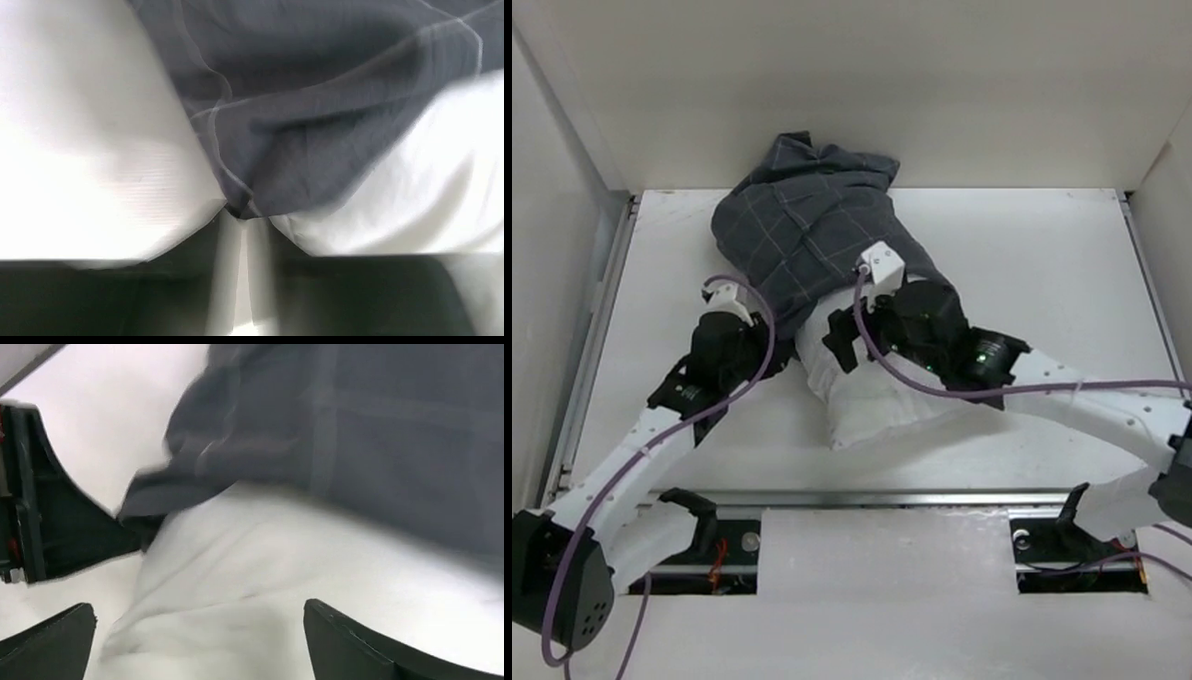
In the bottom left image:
Input: How far in front of the tool tip does the pillowcase near [357, 431] sit along the approach axis, ignoring sideways offset?
Output: About 104 millimeters.
Input: how much to nudge the hand left or right for the pillowcase near [357, 431]
Output: 87 millimeters right.
